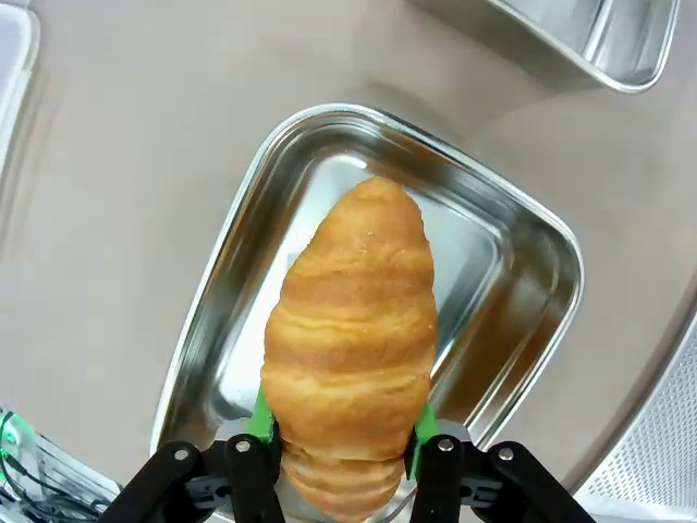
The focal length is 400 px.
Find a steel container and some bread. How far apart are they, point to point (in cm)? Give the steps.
Steel container: pixel (496, 256), depth: about 17.7 cm
Bread: pixel (351, 328), depth: about 10.4 cm
Difference across the image: about 7.2 cm
Depth difference = 17.7 - 10.4 = 7.3 cm
Distance = sqrt(difference across the image^2 + depth difference^2) = sqrt(7.2^2 + 7.3^2) = 10.3 cm
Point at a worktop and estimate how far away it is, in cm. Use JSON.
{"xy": [110, 131], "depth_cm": 16.5}
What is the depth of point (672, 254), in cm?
18.1
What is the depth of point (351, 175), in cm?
16.7
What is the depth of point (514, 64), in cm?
15.7
